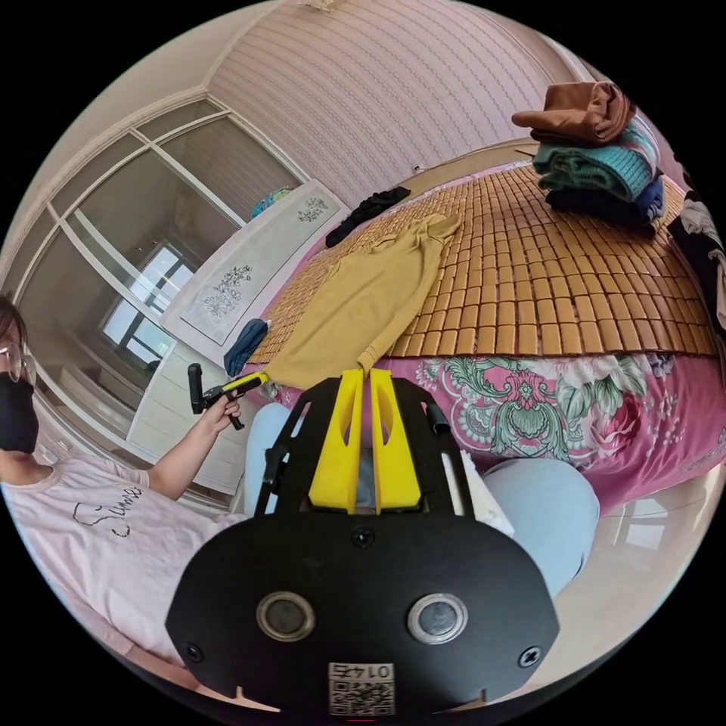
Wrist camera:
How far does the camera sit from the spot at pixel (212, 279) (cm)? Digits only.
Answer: 106.9
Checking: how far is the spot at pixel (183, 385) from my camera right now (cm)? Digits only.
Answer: 106.9
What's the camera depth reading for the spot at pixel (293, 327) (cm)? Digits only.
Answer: 67.1
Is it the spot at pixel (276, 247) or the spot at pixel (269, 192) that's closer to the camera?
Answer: spot at pixel (276, 247)
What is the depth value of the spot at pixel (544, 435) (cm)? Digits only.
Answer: 15.3
